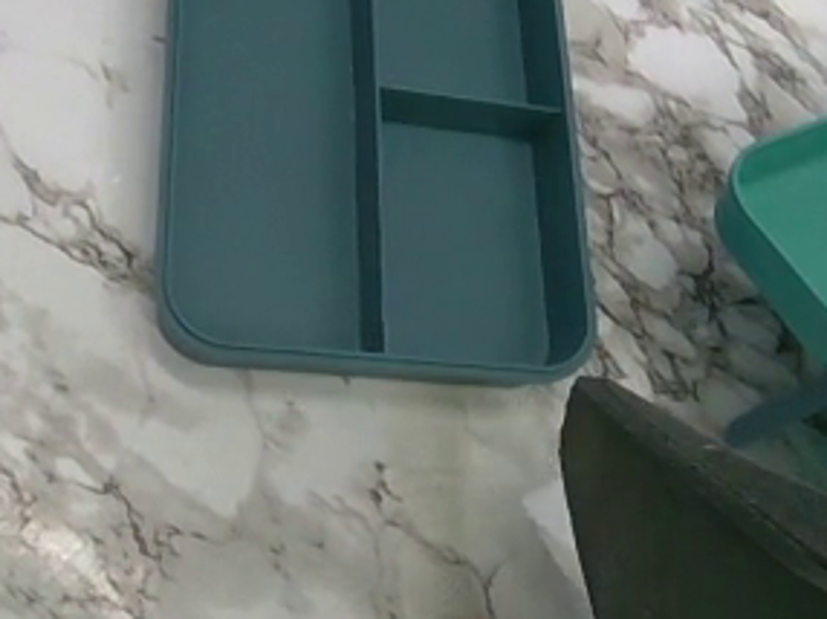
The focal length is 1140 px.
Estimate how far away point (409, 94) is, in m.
0.43
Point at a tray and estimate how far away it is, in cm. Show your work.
Pixel: (368, 148)
Edges: (168, 95), (569, 112)
Apparent size = √((569 - 168)² + (112 - 95)²) = 401 px
Physical size ≈ 15.3 cm
Distance from the camera = focal length × physical size / apparent size = 1140 × 15.3 / 401 = 43.5 cm
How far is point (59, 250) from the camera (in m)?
0.39
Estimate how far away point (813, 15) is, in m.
0.52
